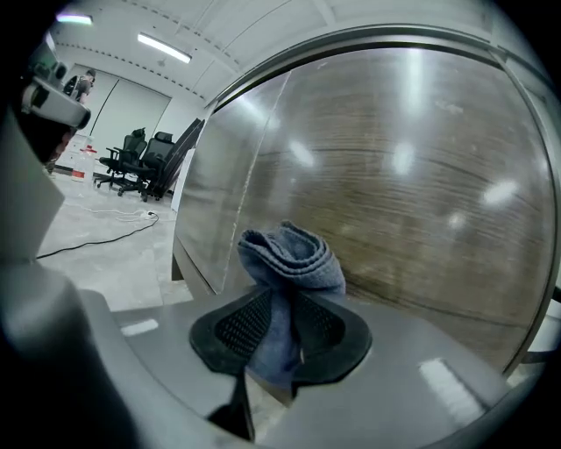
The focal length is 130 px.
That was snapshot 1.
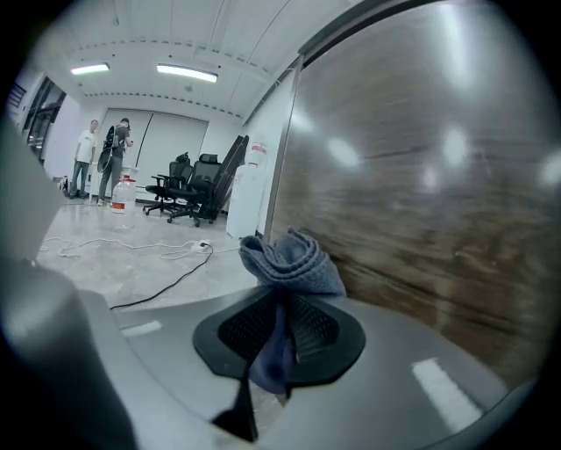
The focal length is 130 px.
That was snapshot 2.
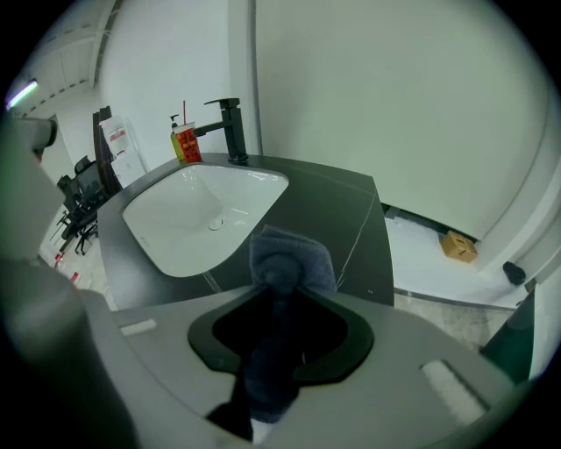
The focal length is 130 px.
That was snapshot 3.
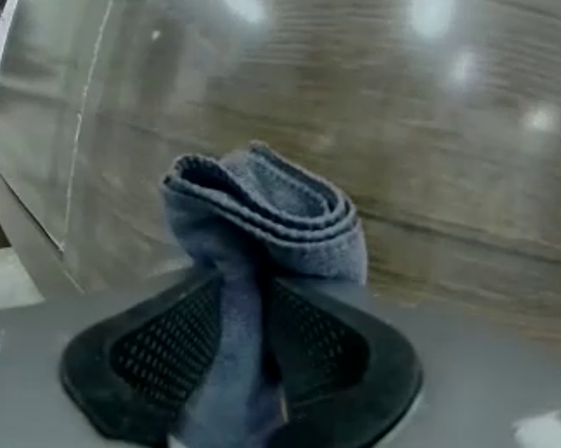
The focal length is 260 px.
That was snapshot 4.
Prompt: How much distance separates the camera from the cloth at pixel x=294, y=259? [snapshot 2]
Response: About 10.3 cm

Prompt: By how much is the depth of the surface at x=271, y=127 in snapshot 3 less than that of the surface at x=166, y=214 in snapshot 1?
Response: 55.2 cm

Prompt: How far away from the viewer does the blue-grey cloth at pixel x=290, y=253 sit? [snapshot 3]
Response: About 10.9 cm

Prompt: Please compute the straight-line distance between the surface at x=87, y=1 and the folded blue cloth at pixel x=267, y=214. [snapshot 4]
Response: About 27.1 cm

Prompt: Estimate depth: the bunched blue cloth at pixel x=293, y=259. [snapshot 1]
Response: About 9.9 cm

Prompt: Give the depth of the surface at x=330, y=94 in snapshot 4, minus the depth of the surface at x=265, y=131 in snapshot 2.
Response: -160.9 cm

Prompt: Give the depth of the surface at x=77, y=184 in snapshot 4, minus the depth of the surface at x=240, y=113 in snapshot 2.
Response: -242.1 cm

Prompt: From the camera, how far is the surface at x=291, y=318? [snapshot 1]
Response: About 10.0 cm

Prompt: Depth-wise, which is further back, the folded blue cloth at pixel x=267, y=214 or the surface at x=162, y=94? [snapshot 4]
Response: The surface at x=162, y=94

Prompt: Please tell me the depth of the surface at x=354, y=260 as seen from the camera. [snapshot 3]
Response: About 14.1 cm

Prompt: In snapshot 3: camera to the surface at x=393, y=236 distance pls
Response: About 54.1 cm

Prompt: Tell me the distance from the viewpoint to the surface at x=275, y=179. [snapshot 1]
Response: About 14.4 cm

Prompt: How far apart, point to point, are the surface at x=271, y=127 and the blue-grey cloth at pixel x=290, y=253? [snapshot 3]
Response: About 62.6 cm

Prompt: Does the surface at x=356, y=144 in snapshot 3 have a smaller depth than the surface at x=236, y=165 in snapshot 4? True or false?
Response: False

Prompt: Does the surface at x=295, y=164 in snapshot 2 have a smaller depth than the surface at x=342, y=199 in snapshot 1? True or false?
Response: False

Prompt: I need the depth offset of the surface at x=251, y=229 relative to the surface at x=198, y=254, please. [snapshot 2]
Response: About 61.3 cm

